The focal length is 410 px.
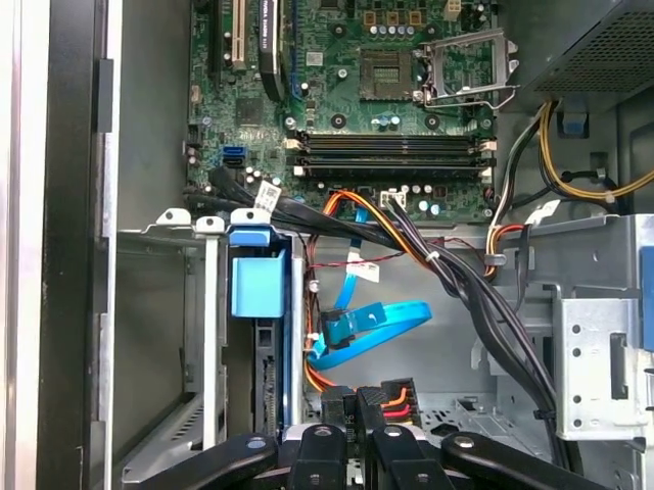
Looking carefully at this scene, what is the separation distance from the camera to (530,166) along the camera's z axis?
0.328m

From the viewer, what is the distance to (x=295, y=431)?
11.9 centimetres

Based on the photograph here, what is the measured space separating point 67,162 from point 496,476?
18.4 cm

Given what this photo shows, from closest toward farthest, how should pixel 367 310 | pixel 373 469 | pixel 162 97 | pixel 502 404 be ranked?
pixel 373 469
pixel 367 310
pixel 162 97
pixel 502 404

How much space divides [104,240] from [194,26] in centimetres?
24.0

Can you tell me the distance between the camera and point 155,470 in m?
0.187

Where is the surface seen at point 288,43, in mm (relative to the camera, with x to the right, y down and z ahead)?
(-25, -143, 279)

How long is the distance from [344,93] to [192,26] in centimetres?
13.7

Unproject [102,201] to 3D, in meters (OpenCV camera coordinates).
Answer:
(-0.093, -0.020, 0.169)

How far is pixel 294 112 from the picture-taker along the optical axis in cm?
32.3

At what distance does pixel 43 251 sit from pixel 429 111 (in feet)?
0.912

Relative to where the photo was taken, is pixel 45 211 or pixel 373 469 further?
pixel 45 211

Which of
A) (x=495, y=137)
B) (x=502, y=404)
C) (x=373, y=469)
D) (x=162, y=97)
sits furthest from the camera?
(x=495, y=137)

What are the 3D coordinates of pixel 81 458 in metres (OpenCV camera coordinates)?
(-0.097, 0.083, 0.159)

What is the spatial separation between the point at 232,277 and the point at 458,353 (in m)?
0.227

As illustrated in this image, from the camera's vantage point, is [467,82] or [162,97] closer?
[162,97]

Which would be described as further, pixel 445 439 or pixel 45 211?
pixel 45 211

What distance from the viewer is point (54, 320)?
0.161 meters

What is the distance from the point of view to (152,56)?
0.250 metres

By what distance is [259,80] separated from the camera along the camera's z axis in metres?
0.324

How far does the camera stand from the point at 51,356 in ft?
0.526

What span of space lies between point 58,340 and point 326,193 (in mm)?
207

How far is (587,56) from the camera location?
24.6 centimetres
